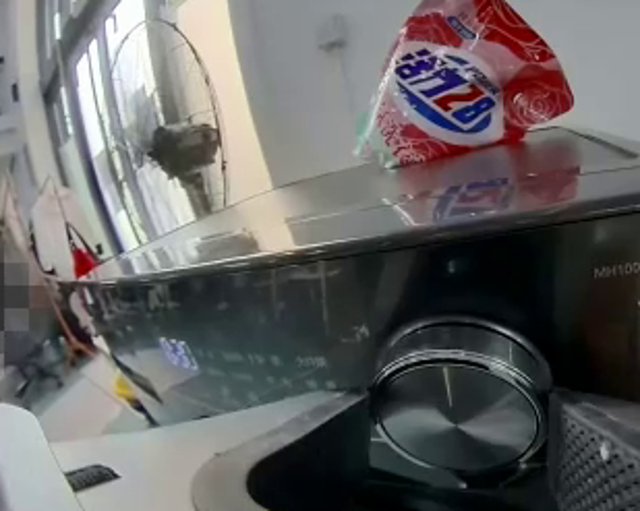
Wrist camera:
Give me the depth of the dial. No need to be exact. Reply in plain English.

The image puts the dial at a depth of 88 mm.

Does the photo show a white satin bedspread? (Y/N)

N.

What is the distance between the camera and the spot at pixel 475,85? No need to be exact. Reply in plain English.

Measured from the camera, the spot at pixel 475,85 is 269 mm away.

